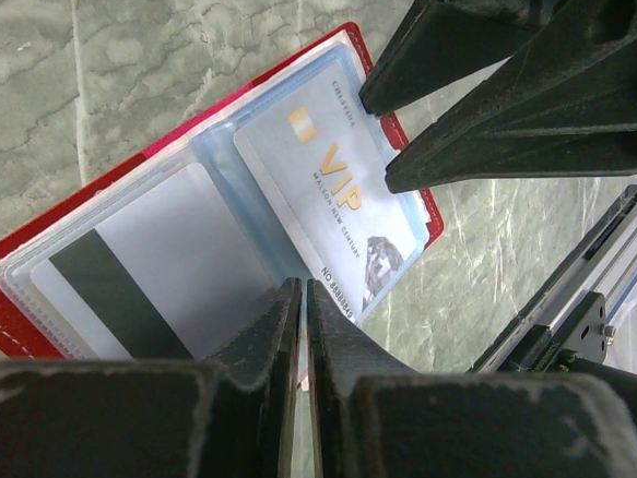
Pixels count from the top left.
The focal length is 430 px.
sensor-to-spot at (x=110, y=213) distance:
117 millimeters
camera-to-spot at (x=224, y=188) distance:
134 millimeters
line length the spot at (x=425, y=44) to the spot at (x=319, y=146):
49 millimeters
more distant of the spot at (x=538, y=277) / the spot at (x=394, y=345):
The spot at (x=538, y=277)
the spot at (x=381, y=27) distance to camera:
181 millimeters
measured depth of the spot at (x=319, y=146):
153 millimeters
